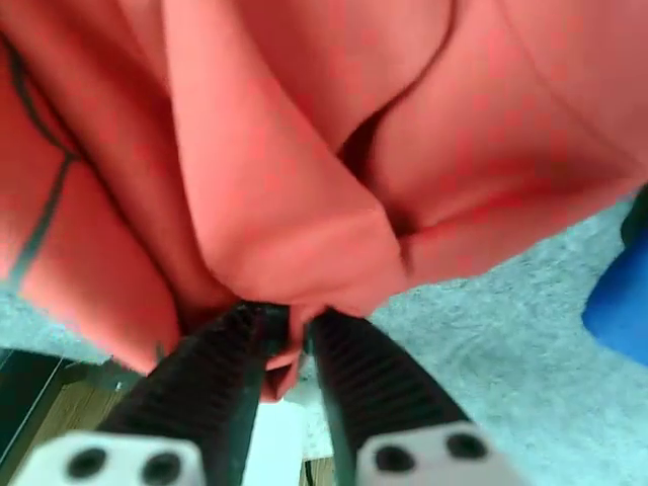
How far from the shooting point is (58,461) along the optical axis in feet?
0.228

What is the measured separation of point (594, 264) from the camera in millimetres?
152

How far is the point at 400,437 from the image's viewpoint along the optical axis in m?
0.077

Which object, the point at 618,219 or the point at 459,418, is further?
the point at 618,219

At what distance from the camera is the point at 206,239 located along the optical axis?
0.384 feet

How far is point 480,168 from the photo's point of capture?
4.51 inches

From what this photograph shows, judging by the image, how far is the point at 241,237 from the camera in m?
0.115

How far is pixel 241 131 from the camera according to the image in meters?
0.101

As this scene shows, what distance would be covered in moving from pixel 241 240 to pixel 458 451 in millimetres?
67

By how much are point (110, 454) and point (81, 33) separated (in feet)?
0.301

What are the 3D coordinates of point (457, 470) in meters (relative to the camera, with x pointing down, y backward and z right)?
(0.036, -0.071, 0.021)

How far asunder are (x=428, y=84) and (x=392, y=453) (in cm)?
7.8

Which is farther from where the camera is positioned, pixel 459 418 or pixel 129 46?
pixel 129 46

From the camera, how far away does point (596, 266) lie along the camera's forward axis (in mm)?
153

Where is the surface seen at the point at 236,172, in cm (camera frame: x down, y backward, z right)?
(-1.5, -10.6, -1.9)

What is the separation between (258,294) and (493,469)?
0.069 metres

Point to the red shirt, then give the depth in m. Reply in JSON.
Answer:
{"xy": [305, 152], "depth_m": 0.105}
